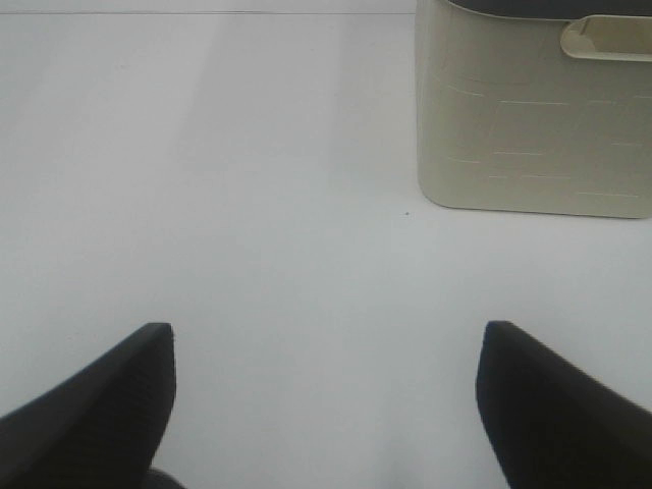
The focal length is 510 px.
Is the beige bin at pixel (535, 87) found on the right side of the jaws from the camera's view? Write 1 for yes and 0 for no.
1

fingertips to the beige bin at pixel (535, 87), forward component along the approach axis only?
About 24.9 cm.

